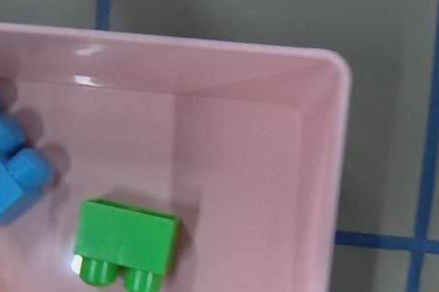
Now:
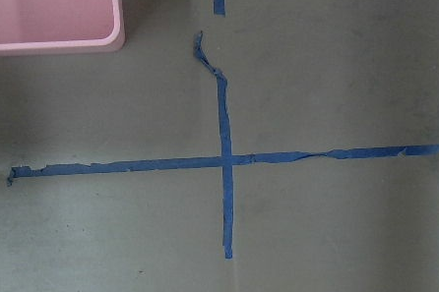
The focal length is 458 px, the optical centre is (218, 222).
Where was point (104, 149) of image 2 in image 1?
out of view
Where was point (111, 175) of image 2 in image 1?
out of view
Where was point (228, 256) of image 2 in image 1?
out of view
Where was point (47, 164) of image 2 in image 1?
out of view
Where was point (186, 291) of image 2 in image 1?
out of view
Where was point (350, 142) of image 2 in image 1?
out of view
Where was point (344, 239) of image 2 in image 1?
out of view
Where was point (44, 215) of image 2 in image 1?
out of view
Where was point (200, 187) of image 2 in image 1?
out of view
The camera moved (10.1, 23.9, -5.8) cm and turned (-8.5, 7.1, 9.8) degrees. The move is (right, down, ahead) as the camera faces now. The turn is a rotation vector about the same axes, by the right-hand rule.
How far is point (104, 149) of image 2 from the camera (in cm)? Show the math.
In image 1: out of view, so can't triangulate
Depth by eye: about 44.3 cm
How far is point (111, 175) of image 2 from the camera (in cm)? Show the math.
In image 1: out of view, so can't triangulate
Depth by eye: about 44.9 cm
